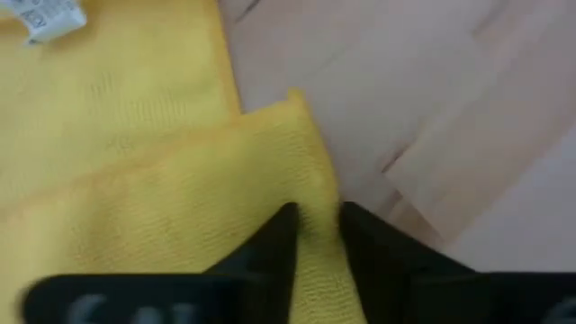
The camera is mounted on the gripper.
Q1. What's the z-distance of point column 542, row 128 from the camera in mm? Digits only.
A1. 105

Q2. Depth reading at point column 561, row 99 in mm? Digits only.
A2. 105

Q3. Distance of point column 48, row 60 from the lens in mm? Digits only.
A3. 100

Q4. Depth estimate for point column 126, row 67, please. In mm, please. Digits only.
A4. 98

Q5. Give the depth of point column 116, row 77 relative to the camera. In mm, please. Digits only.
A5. 99

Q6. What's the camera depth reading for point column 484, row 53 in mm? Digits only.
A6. 105

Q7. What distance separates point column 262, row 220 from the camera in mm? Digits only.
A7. 99

